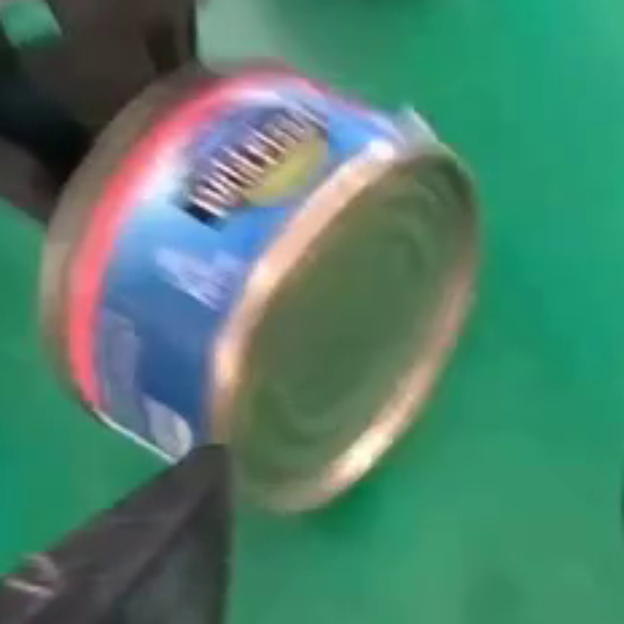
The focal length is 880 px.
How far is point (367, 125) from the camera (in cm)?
14.7
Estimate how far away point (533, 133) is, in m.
0.232
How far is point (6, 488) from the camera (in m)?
0.234
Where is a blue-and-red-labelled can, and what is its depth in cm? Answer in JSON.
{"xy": [259, 256], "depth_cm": 13.5}
